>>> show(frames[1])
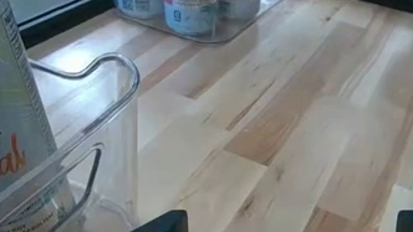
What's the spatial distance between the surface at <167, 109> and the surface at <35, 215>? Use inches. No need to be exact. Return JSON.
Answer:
{"answer_in": 7}
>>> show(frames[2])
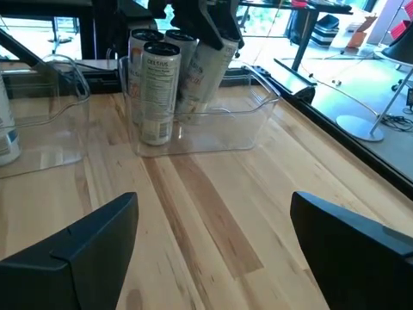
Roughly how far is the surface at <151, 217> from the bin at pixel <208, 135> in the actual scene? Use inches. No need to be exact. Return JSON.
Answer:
{"answer_in": 7}
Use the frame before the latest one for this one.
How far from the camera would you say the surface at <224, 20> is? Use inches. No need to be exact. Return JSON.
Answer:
{"answer_in": 18}
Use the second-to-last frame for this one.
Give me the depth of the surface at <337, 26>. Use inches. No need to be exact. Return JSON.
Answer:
{"answer_in": 19}
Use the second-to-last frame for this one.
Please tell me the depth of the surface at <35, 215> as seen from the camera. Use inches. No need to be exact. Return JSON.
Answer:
{"answer_in": 8}
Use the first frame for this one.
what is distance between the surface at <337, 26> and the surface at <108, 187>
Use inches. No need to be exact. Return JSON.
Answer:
{"answer_in": 14}
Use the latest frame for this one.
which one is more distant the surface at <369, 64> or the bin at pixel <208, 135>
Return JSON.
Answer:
{"answer": "surface at <369, 64>"}
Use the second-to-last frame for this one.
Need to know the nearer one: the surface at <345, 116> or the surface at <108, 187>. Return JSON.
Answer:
{"answer": "surface at <108, 187>"}
